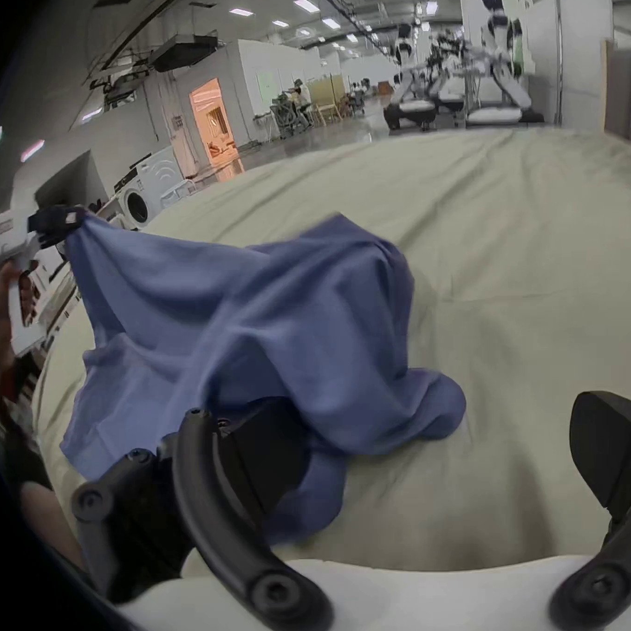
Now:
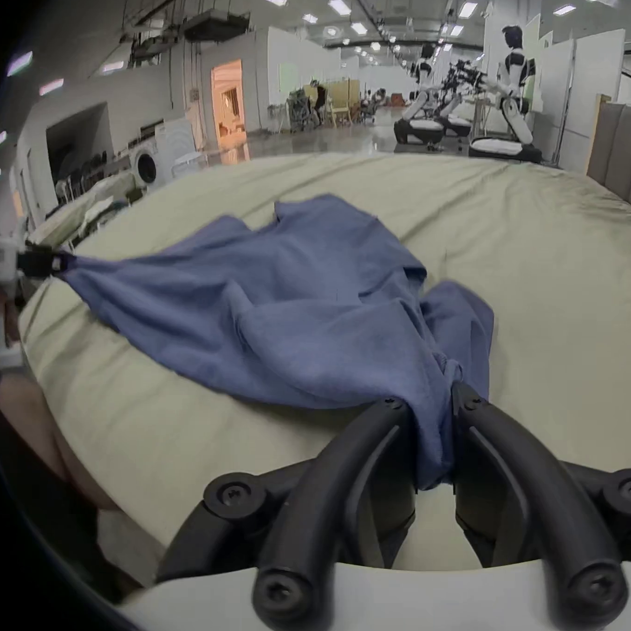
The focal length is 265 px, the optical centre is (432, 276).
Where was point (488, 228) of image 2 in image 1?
[508, 222]
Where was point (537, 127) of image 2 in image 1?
[533, 90]
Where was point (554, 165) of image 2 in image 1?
[561, 127]
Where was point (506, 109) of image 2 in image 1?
[497, 74]
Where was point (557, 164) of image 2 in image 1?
[563, 126]
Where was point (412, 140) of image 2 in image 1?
[404, 124]
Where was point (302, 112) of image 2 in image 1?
[289, 116]
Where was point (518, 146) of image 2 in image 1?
[518, 111]
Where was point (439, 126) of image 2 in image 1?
[430, 105]
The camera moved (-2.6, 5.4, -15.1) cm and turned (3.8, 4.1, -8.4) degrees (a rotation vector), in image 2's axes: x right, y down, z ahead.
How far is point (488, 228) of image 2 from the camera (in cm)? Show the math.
In image 1: (508, 222)
Lens distortion: small
Without the rotation = (508, 222) rotated by (-3.8, -4.1, 8.4) degrees = (493, 251)
Disparity in y = 251 − 228 = 23 px
Pixels from centre = 251 − 276 = -25 px
Depth = (focal length × move down − pixels from centre × move ahead) / disparity = (265 × 5.4 − (-25) × (-15.1)) / 23 = (1431 − 377.5) / 23 = 1053.5 / 23 = 45.8 cm
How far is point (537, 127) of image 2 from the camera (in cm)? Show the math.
In image 1: (533, 90)
Lens distortion: too large to triangulate
Estimated depth ≈ 337.3 cm
